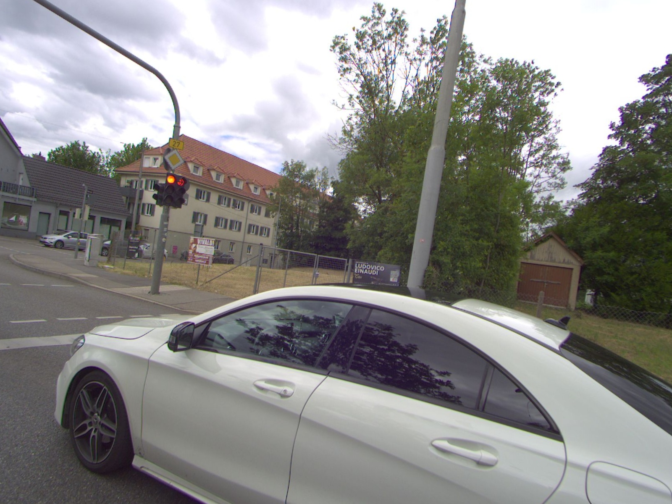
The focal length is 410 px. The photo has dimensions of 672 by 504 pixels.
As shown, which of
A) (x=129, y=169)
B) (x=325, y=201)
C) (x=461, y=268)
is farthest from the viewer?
(x=129, y=169)

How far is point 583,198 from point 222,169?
4607 cm

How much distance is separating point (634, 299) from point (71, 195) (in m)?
44.7

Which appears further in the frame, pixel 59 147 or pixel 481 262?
pixel 59 147

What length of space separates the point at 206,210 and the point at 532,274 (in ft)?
136

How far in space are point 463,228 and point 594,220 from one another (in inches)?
544

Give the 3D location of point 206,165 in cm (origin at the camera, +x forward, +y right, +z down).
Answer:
(5516, -1733, -1116)

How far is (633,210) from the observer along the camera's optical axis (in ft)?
68.4

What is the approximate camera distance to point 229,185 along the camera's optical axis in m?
57.0

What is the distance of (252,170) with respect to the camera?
6560cm

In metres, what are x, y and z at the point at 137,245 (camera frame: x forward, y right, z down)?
(15.61, -7.58, -0.24)

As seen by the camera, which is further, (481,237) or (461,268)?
(481,237)

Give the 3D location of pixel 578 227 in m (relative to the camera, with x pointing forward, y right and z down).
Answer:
(22.06, 12.64, -1.22)

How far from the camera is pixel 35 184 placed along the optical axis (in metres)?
36.9

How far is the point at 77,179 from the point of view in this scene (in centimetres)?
4109

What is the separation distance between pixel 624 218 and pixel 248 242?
4850 centimetres

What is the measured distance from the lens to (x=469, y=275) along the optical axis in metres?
11.1

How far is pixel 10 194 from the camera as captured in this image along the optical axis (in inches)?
1335

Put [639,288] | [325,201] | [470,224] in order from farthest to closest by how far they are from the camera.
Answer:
1. [325,201]
2. [639,288]
3. [470,224]

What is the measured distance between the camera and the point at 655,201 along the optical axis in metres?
21.4

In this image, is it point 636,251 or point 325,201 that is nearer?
point 636,251

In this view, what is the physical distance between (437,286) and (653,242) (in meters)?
16.3

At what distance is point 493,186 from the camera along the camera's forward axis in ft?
38.5
